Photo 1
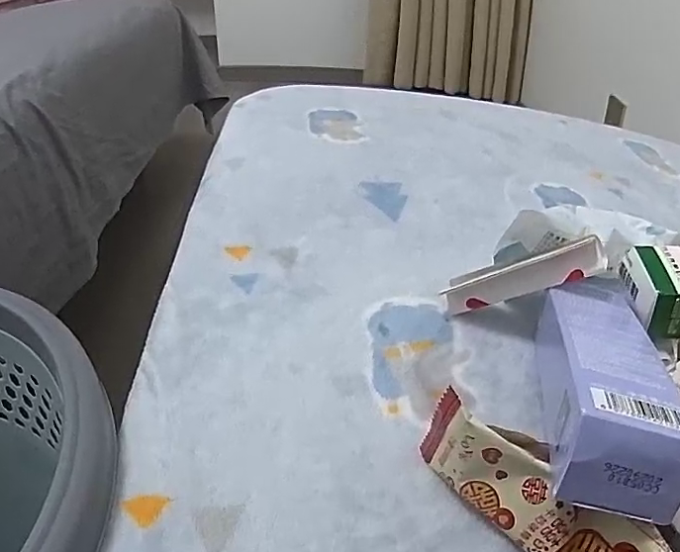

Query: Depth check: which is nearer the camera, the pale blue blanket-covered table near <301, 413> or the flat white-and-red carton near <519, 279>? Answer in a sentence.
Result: Out of the pale blue blanket-covered table near <301, 413> and the flat white-and-red carton near <519, 279>, closest to the camera is the pale blue blanket-covered table.
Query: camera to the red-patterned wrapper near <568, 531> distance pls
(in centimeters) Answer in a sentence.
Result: By my estimate, the red-patterned wrapper near <568, 531> is 18.8 cm from the camera.
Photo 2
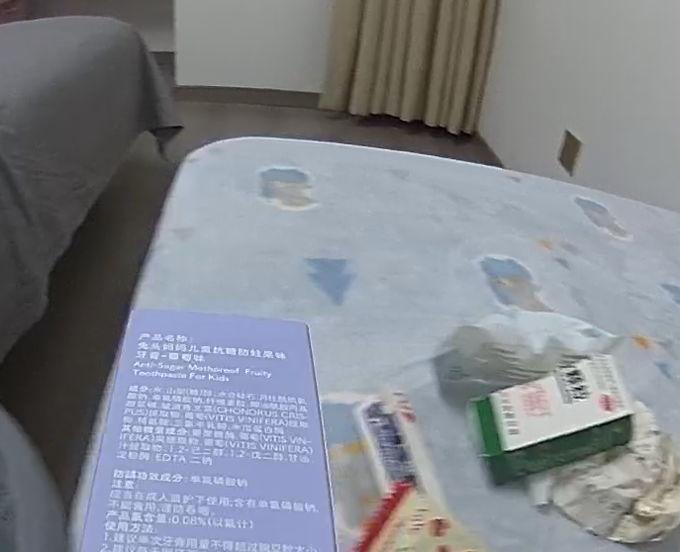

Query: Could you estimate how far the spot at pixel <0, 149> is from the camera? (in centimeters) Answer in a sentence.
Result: The camera is separated from the spot at pixel <0, 149> by 64.1 cm.
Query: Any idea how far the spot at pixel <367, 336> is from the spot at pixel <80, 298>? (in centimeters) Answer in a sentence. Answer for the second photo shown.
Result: The spot at pixel <367, 336> and the spot at pixel <80, 298> sit about 90.0 cm from each other.
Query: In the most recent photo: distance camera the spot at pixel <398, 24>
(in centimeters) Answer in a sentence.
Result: The camera is separated from the spot at pixel <398, 24> by 189.5 cm.
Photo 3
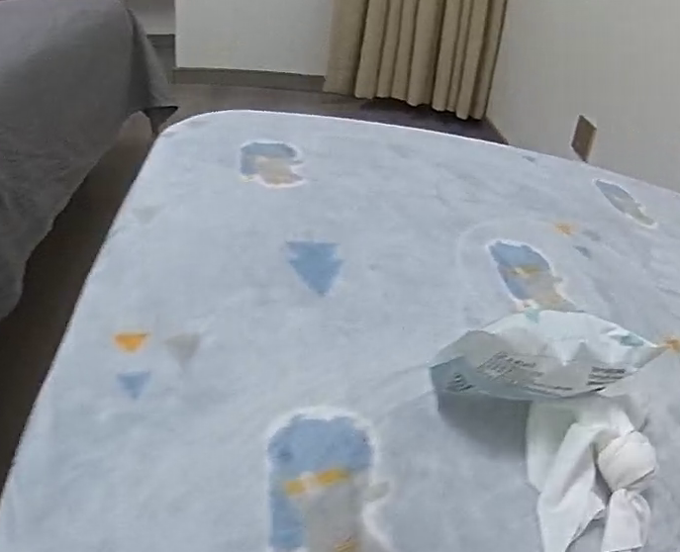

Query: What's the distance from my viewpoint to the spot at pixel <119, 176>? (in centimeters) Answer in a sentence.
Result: The camera is separated from the spot at pixel <119, 176> by 143.1 cm.
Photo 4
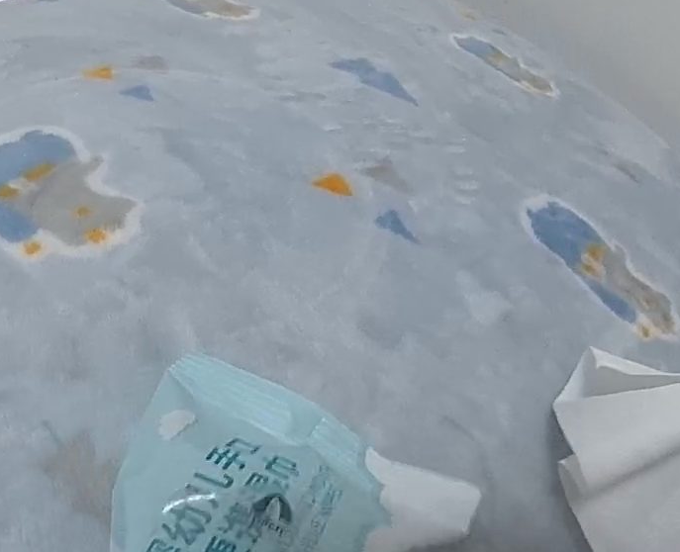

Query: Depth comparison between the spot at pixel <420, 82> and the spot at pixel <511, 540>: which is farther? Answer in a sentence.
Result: Out of the spot at pixel <420, 82> and the spot at pixel <511, 540>, the one further from the camera is the spot at pixel <420, 82>.
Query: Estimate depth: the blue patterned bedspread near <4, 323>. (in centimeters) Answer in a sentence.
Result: The camera is separated from the blue patterned bedspread near <4, 323> by 15.4 cm.
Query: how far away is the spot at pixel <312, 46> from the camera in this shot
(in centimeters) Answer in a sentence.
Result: The depth of the spot at pixel <312, 46> is 35.0 cm.
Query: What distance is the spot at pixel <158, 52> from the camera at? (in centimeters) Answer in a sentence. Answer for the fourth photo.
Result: The depth of the spot at pixel <158, 52> is 30.4 cm.
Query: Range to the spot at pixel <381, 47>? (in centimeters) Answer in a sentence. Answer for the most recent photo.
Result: The picture puts the spot at pixel <381, 47> at a depth of 37.4 cm.
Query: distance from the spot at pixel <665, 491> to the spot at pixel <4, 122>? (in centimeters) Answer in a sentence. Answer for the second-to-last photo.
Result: Measured in 3D, the distance from the spot at pixel <665, 491> to the spot at pixel <4, 122> is 74.7 cm.
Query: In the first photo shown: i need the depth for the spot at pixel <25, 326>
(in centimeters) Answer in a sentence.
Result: Seen from the camera, the spot at pixel <25, 326> lies at a depth of 25.2 cm.
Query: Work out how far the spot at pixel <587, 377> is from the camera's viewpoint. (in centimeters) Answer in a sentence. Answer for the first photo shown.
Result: The picture puts the spot at pixel <587, 377> at a depth of 18.5 cm.
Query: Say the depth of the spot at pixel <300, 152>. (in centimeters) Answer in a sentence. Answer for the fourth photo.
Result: The camera is separated from the spot at pixel <300, 152> by 25.3 cm.
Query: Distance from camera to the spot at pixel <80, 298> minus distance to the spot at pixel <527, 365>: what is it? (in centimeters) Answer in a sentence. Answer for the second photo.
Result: Taking the spot at pixel <527, 365> as the reference, the spot at pixel <80, 298> is farther away by 80.4 cm.
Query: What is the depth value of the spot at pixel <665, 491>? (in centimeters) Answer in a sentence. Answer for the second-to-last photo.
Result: The z-distance from the camera to the spot at pixel <665, 491> is 26.0 cm.
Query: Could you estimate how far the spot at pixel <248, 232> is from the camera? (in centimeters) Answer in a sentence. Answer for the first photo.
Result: The camera sees the spot at pixel <248, 232> at a depth of 36.1 cm.
